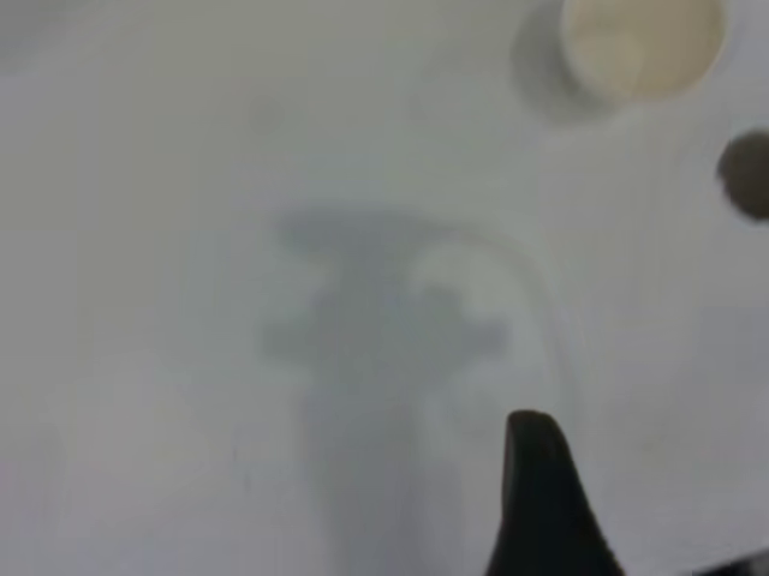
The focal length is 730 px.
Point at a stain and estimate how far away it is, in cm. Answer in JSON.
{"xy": [743, 165], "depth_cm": 51.5}
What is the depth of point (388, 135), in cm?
52.6
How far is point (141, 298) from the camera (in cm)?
54.3
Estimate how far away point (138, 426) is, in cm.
54.9
